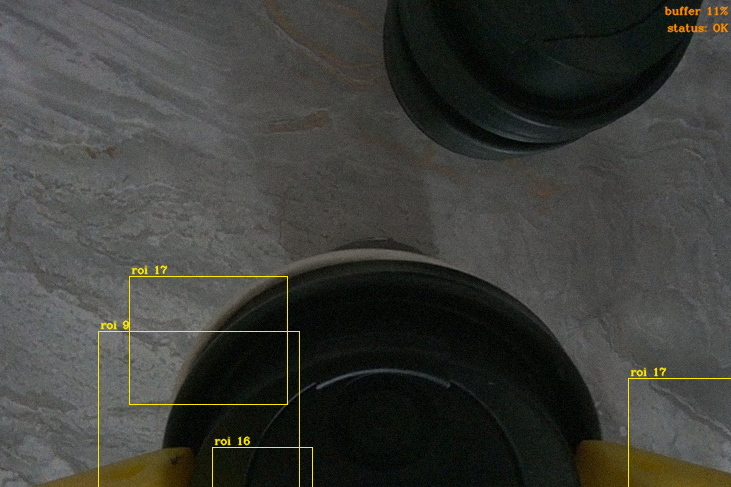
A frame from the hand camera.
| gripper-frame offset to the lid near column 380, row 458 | Left by 0.1 centimeters, up by 1.1 centimeters, back by 0.8 centimeters. |
